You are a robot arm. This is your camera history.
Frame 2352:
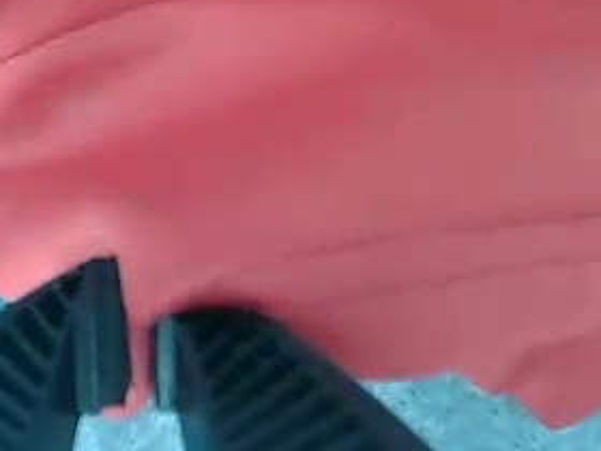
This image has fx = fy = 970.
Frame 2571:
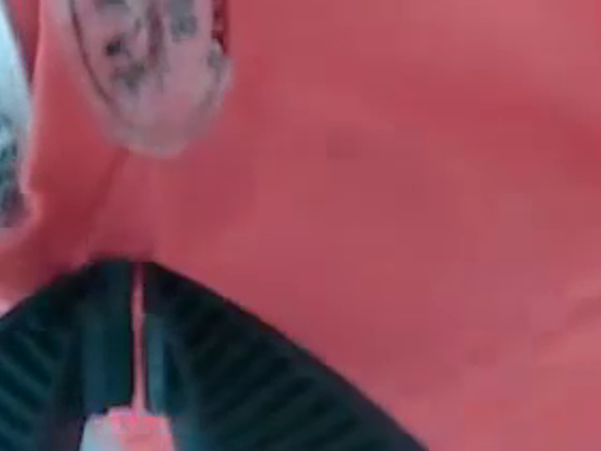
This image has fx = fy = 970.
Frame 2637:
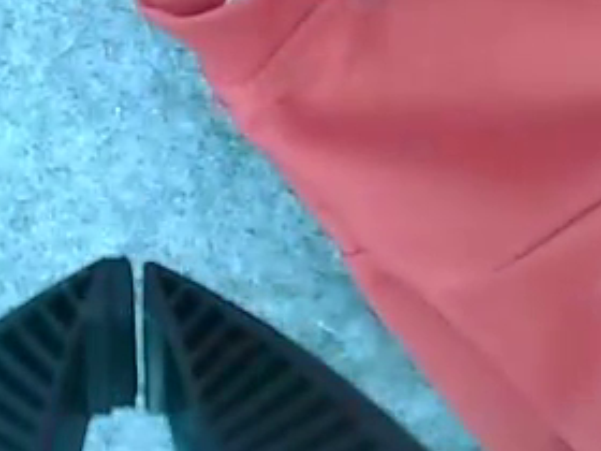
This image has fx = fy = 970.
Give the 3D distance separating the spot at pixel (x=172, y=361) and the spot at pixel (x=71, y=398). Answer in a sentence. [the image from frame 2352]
A string stretched from the spot at pixel (x=172, y=361) to the spot at pixel (x=71, y=398) would measure 1.5 cm.
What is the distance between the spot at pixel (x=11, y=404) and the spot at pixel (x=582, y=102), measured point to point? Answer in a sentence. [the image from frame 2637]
The direct distance between the spot at pixel (x=11, y=404) and the spot at pixel (x=582, y=102) works out to 11.6 cm.
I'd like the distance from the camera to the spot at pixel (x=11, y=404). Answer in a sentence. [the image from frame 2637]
Looking through the camera, the spot at pixel (x=11, y=404) is about 10.0 cm away.
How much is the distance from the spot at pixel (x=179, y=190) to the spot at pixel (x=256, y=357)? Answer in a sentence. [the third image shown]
The estimated distance from the spot at pixel (x=256, y=357) to the spot at pixel (x=179, y=190) is 7.6 cm.
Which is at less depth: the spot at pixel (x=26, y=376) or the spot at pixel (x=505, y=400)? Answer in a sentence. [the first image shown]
From the camera's viewpoint, the closer of the spot at pixel (x=26, y=376) and the spot at pixel (x=505, y=400) is the spot at pixel (x=26, y=376).
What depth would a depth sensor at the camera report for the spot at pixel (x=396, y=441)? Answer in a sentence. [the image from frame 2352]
The estimated depth of the spot at pixel (x=396, y=441) from the camera is 10.0 cm.
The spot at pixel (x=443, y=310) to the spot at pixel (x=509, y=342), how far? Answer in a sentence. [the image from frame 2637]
The distance from the spot at pixel (x=443, y=310) to the spot at pixel (x=509, y=342) is 1.4 cm.
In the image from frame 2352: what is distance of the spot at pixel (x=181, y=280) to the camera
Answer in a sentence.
The distance between the lens and the spot at pixel (x=181, y=280) is 13.1 cm.
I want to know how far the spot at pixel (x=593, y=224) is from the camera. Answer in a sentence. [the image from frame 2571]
From where the picture was taken, the spot at pixel (x=593, y=224) is about 14.8 cm away.
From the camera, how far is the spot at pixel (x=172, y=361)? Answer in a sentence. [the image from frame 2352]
The spot at pixel (x=172, y=361) sits 12.3 cm from the camera.
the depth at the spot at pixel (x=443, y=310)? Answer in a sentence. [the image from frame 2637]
The distance from the camera to the spot at pixel (x=443, y=310) is 19.2 cm.
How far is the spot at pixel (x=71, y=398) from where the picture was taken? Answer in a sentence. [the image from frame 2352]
The camera's distance to the spot at pixel (x=71, y=398) comes out to 11.2 cm.
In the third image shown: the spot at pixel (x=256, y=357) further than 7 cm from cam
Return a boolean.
True
